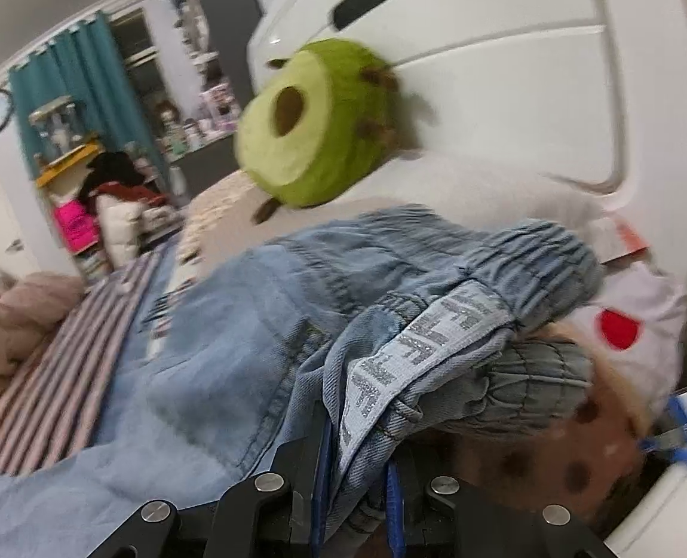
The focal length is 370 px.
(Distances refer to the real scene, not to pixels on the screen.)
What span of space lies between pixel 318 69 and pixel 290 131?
10.6cm

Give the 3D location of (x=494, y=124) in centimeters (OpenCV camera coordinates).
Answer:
(16.8, -17.9, 36.6)

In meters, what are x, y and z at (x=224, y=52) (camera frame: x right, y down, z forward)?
(-0.505, -0.982, 1.294)

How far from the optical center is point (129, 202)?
6.109 feet

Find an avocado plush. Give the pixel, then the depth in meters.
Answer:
(317, 122), 0.495 meters

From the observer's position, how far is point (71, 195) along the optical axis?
7.712ft

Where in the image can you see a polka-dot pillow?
(556, 451)

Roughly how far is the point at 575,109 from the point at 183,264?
0.89 metres

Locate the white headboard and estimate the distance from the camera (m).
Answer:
(508, 51), 0.297 m

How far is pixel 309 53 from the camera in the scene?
0.51m

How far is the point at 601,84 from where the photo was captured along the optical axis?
221 mm

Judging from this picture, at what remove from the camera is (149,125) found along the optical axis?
99.76 inches

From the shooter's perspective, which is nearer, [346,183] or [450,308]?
[450,308]

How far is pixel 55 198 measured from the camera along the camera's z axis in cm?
229.7

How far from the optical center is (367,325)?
11.8 centimetres

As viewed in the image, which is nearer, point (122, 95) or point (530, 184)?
point (530, 184)

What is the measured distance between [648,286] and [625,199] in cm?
8.2

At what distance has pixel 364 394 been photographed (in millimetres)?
95

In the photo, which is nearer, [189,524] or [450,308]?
[189,524]
